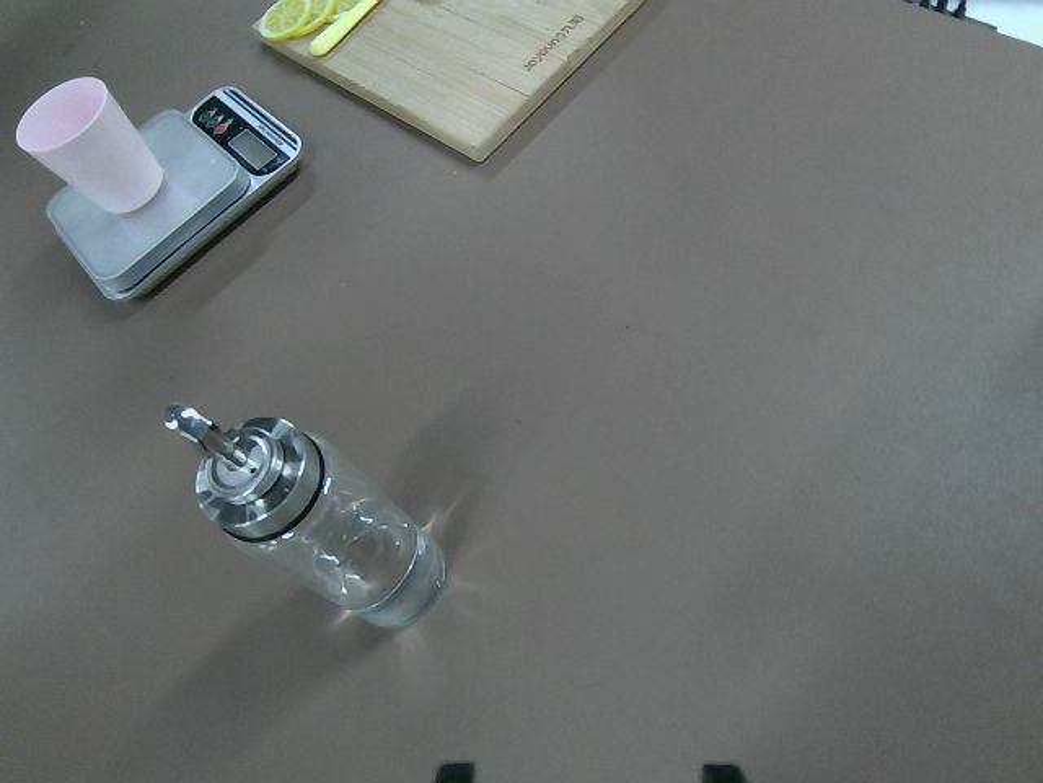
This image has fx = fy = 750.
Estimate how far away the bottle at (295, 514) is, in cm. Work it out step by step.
True size ~ 5.5 cm
Opposite edges: (269, 559), (333, 449)
Apparent size = sqrt((333 - 269)**2 + (559 - 449)**2) = 127 px
Depth = focal length * true size / apparent size = 750 * 5.5 / 127 = 32.5 cm
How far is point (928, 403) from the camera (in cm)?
42.5
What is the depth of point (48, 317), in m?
0.639
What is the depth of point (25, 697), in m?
0.476
